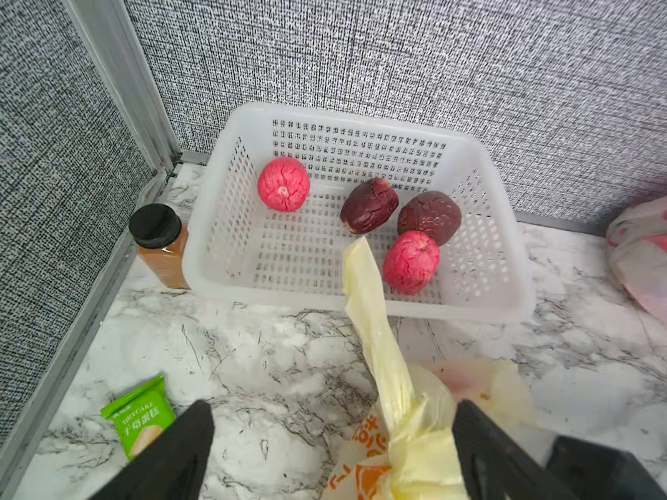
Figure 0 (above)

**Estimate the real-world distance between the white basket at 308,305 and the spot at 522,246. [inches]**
Around 9.6 inches, point to point.

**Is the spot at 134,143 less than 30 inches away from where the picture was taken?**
yes

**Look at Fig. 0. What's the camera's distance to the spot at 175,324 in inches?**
I'd estimate 12.4 inches.

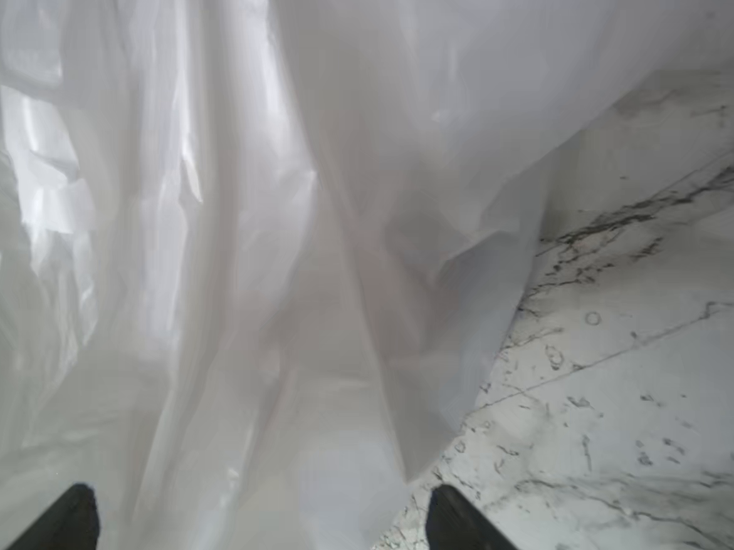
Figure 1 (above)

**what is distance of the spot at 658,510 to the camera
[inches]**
7.8 inches.

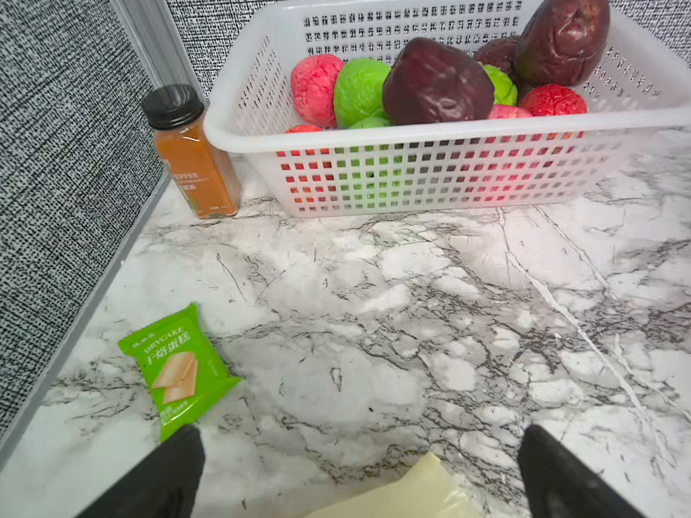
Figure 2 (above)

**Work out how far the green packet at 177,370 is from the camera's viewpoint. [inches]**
I'd say 8.6 inches.

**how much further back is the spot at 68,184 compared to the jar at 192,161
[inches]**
About 2.2 inches further away.

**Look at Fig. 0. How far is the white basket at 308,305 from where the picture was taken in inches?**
Somewhere near 9.6 inches.

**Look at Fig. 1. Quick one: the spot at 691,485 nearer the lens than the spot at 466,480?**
yes

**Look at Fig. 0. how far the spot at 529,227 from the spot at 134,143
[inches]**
approx 25.5 inches

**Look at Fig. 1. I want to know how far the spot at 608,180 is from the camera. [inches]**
8.9 inches from the camera.

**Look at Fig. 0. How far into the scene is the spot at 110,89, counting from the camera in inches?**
Roughly 14.4 inches.

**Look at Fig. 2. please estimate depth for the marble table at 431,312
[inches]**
Approximately 9.7 inches.

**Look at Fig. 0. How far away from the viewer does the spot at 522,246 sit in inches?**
12.3 inches from the camera.

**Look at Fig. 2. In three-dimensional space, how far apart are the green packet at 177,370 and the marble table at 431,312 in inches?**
It's about 7.2 inches.

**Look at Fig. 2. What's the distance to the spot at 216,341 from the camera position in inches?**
It's 9.8 inches away.

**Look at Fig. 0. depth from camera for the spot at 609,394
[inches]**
The spot at 609,394 sits about 13.7 inches away.

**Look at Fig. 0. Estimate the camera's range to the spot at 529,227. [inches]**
The spot at 529,227 sits about 18.8 inches away.

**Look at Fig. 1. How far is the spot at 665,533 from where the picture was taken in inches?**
About 7.8 inches from the camera.

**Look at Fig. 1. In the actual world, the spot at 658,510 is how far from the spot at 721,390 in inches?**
1.9 inches or so.

